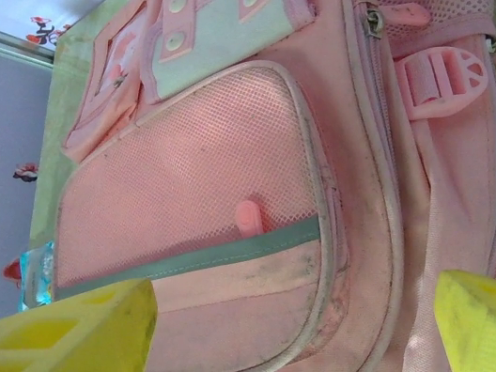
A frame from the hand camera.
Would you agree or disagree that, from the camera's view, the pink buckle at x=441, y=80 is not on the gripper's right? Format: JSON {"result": "disagree"}
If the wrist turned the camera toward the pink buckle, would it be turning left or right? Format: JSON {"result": "right"}
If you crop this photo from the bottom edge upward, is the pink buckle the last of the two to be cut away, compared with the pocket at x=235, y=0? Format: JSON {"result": "no"}
